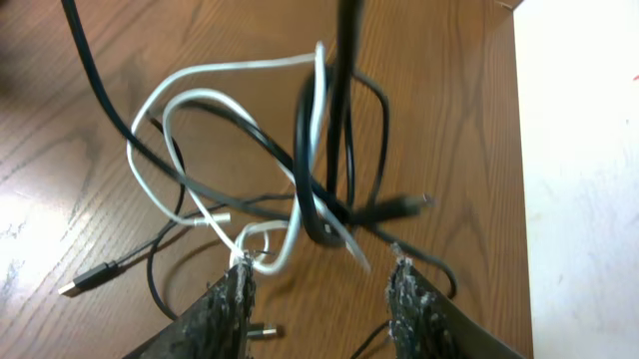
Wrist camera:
**I'm trying to tell which is farther from the camera, point (257, 321) or point (73, 29).**
point (73, 29)

**Of the two, point (125, 339) and point (448, 249), which is closest to the camera?**
point (125, 339)

**Depth reading at point (47, 315)? Round it.**
28 cm

**What depth would a depth sensor at the camera report for point (423, 102)? Round it.**
51 cm

**How far would I have to move to get from point (73, 29) to point (257, 321) in a straight line? Round it.**
40 cm

**Estimate the distance from the camera to point (111, 307). Round it.**
29 cm

